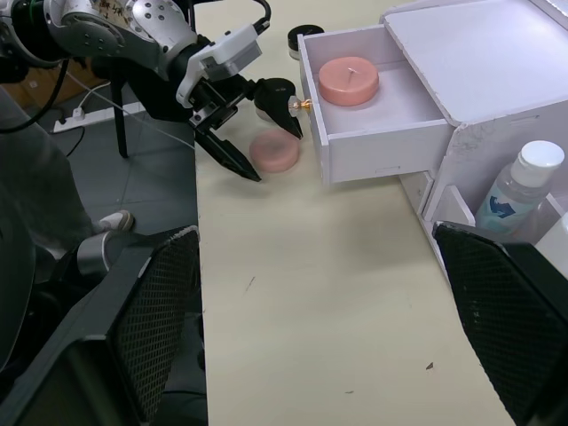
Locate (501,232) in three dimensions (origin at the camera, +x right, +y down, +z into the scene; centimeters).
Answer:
(15.6, 1.6, 24.8)

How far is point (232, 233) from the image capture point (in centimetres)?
32.5

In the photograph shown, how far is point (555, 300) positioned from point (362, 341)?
0.711 feet

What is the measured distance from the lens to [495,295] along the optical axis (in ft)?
0.245

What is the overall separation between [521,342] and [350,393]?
0.664 ft

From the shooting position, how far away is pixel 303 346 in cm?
26.3

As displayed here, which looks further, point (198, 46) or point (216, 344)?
point (198, 46)

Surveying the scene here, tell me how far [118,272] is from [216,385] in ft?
0.714

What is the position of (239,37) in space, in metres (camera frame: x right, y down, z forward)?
(-0.035, -0.134, 0.269)

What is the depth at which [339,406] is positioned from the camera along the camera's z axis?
0.237 meters

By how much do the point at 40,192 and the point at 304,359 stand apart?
833mm

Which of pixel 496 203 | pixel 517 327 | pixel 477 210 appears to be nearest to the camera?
pixel 517 327

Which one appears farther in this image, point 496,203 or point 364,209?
point 364,209

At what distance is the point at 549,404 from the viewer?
0.205ft

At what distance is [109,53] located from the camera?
0.322 m

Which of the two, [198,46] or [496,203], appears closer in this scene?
[496,203]

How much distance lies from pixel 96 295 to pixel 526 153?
0.235m

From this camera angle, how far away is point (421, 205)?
0.301m

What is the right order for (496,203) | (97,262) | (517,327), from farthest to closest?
1. (97,262)
2. (496,203)
3. (517,327)

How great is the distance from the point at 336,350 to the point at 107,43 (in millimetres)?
326

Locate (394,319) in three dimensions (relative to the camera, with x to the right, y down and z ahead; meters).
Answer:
(0.085, 0.085, 0.268)

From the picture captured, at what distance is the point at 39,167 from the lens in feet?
2.580

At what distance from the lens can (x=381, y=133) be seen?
0.230m
